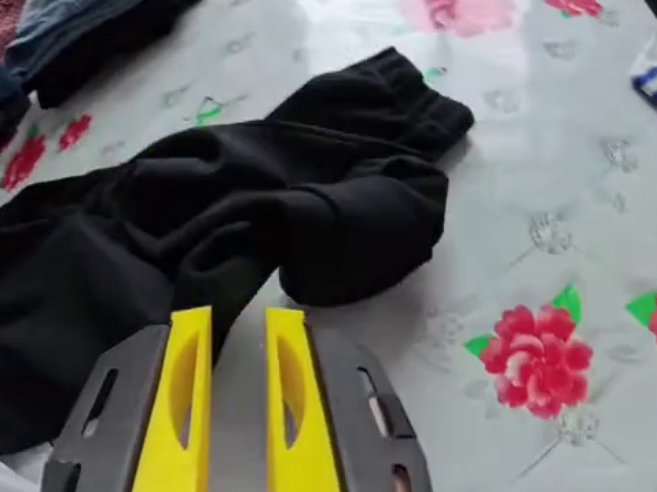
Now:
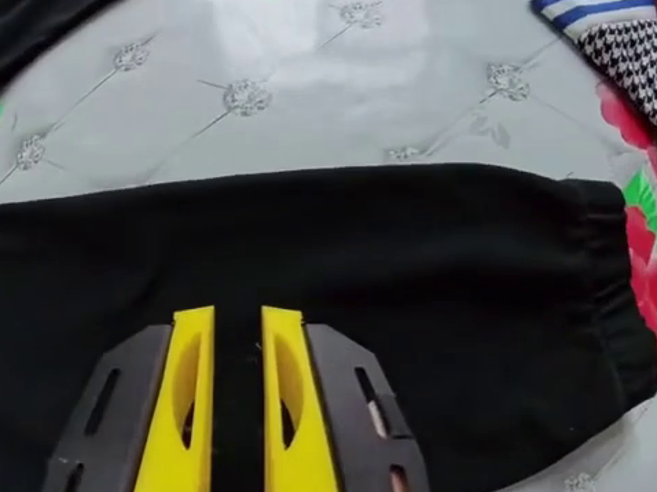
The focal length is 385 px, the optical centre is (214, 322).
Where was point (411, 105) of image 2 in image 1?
[549, 179]
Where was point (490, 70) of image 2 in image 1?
[606, 147]
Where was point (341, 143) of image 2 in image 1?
[497, 212]
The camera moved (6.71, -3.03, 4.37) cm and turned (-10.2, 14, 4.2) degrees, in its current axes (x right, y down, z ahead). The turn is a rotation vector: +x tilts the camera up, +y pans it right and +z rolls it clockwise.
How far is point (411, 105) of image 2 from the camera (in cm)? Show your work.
Match in image 1: (549, 179)
Lens distortion: too large to triangulate
Estimated depth ≈ 22.1 cm
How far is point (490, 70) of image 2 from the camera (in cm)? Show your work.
Match in image 1: (606, 147)
Lens distortion: too large to triangulate
Estimated depth ≈ 20.6 cm
